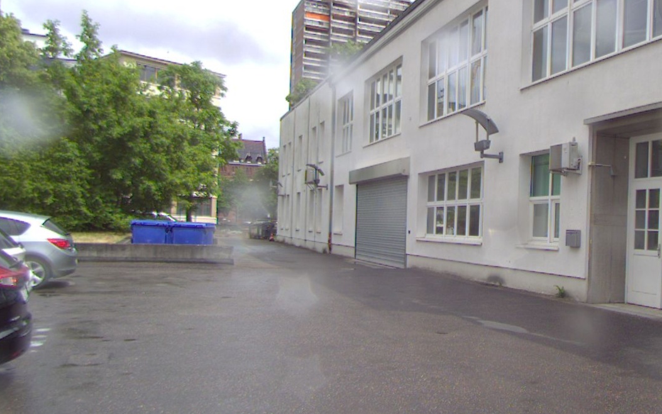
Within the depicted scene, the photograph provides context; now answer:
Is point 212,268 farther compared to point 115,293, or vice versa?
point 212,268

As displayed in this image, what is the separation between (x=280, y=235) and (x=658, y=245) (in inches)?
1423

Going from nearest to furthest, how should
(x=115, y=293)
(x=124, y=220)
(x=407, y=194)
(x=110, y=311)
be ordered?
(x=110, y=311)
(x=115, y=293)
(x=407, y=194)
(x=124, y=220)

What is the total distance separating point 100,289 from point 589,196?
9.65 m

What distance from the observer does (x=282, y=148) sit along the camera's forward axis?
46.3 m

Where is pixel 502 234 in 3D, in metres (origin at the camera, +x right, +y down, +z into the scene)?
(4.24, 0.64, 14.87)

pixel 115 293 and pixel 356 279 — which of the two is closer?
pixel 115 293

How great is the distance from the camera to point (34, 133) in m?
26.3

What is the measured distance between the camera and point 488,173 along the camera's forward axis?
15.7 meters

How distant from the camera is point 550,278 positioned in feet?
42.0

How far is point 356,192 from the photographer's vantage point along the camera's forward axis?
2762 centimetres

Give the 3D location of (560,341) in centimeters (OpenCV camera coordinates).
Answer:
(480, 272, 1235)

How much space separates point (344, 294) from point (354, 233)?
1511 cm

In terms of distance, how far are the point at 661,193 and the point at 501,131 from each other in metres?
4.98

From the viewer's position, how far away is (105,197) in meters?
27.6

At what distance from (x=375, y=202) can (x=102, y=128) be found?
11163mm

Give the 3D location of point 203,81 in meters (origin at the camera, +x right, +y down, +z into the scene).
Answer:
(-10.98, -10.63, 57.66)

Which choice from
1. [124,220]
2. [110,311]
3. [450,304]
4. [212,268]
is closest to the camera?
[110,311]

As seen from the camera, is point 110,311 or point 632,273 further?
point 632,273

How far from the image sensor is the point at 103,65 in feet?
90.3

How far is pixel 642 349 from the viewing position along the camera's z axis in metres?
11.0

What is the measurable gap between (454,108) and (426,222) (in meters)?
4.40

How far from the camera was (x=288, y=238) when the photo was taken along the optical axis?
137 ft
